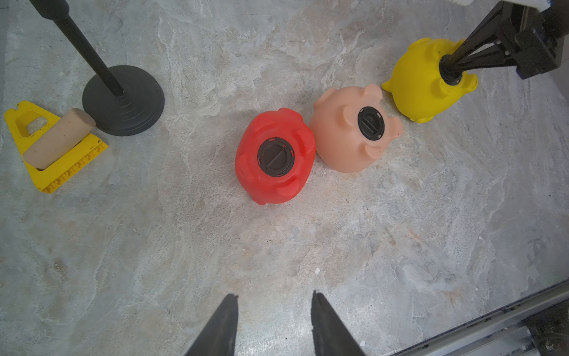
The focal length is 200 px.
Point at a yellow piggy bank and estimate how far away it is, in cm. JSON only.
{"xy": [423, 95], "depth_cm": 33.8}
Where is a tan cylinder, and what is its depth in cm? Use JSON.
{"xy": [74, 126], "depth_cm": 25.7}
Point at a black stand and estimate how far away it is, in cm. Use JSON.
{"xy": [123, 94], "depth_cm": 29.7}
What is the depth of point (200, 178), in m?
0.30
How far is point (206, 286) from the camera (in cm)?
26.9
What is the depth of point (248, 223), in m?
0.30
